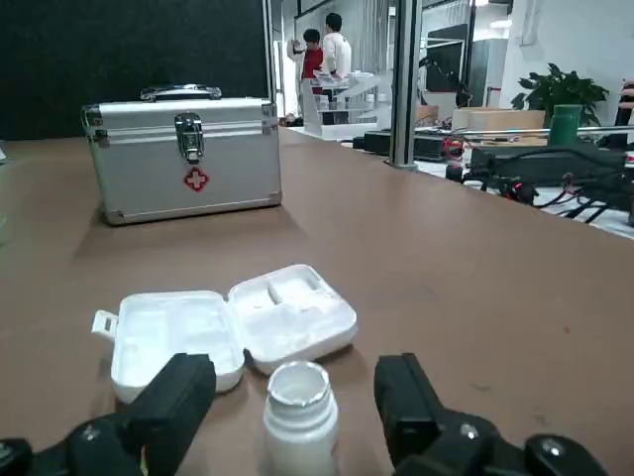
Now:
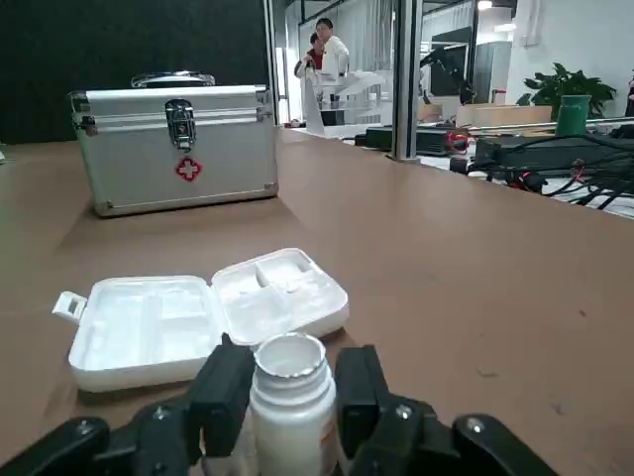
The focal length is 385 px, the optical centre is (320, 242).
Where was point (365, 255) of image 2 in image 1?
[368, 268]
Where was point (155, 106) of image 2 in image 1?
[165, 120]
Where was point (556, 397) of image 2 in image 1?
[541, 409]
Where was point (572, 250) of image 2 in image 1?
[560, 265]
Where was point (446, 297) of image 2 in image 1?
[444, 312]
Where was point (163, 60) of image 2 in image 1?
[163, 59]
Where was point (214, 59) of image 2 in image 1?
[213, 58]
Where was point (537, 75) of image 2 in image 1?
[532, 75]
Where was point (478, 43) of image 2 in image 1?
[475, 40]
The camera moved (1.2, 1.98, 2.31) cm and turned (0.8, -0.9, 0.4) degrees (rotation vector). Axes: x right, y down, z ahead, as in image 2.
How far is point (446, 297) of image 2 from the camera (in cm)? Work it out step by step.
In image 1: (444, 312)
Lens distortion: small
With the camera's turn undone = (444, 312) rotated by (-0.8, 0.9, -0.4) degrees = (452, 317)
Shift in y = 317 - 297 = 20 px
Pixels from centre = 317 - 242 = 75 px
Depth = (focal length · move down - pixels from centre · move ahead) / shift = (385 · 1.98 - 75 · 2.31) / 20 = (762.3 - 173.25) / 20 = 589.05 / 20 = 29.5 cm
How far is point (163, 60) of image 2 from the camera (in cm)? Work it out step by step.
In image 1: (163, 59)
Lens distortion: small
With the camera's turn undone = (163, 59) rotated by (-0.8, 0.9, -0.4) degrees = (170, 68)
Shift in y = 68 - 60 = 8 px, too small to triangulate
Estimated depth ≈ 159.1 cm
